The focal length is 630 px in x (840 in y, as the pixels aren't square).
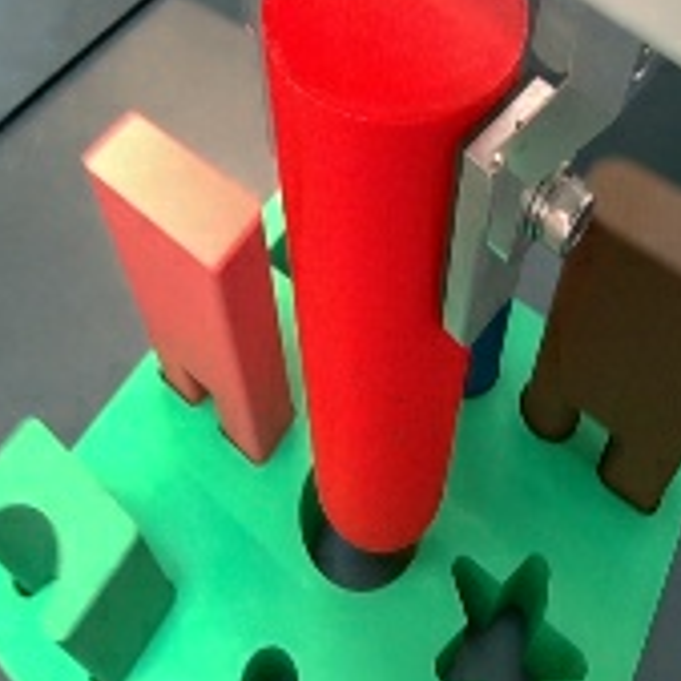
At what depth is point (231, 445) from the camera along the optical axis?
280 millimetres

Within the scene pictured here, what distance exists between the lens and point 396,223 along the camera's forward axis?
12.4cm

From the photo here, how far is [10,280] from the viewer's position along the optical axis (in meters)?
0.393

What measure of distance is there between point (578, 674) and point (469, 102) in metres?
0.198

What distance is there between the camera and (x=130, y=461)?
278mm

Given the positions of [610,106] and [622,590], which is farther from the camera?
[622,590]

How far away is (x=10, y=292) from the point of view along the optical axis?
39.0cm

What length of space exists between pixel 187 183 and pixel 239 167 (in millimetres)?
223

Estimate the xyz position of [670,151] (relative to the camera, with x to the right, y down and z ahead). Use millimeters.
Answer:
(194, -83, 361)

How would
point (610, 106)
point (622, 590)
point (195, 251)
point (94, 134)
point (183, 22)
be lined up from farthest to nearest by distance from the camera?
point (183, 22) > point (94, 134) > point (622, 590) > point (195, 251) > point (610, 106)

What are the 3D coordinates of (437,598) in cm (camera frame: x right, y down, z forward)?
(3.8, 7.6, 24.6)

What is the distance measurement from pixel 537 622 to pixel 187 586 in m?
0.142

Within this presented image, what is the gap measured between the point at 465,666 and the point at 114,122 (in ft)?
1.174

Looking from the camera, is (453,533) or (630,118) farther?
(630,118)

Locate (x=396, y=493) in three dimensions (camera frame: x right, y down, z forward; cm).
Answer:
(1.8, 3.6, 19.6)

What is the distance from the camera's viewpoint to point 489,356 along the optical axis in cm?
26.4

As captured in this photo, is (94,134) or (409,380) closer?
(409,380)

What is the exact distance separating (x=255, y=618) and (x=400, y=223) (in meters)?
0.164

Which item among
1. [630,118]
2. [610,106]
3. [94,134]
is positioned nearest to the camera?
[610,106]

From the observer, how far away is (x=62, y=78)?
18.75 inches

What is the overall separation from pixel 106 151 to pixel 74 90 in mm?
292

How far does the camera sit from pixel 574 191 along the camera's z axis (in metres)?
0.110

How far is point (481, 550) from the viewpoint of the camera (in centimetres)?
25.4
